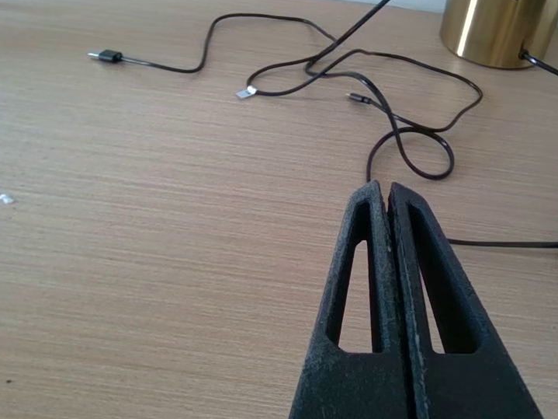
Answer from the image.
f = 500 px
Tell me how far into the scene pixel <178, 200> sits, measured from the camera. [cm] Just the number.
36.9
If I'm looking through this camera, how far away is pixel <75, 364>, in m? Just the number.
0.286
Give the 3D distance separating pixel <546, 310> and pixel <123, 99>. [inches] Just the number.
14.8
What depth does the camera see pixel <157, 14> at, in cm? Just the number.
55.6
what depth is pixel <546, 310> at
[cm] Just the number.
30.0
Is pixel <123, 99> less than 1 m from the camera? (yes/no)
Yes
